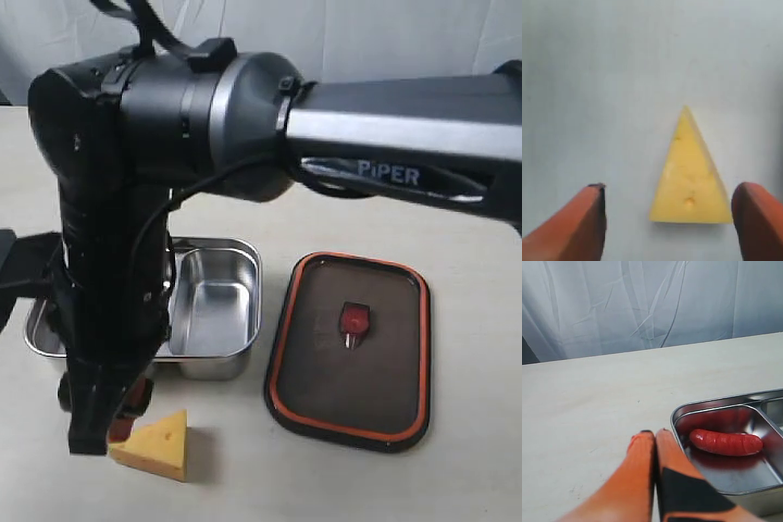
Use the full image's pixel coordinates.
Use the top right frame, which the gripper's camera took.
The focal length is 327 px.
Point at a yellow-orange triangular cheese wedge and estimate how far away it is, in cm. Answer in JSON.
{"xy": [686, 181], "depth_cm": 19.4}
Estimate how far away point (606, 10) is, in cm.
20.7
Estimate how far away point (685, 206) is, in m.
0.195
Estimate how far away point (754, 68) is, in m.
0.204
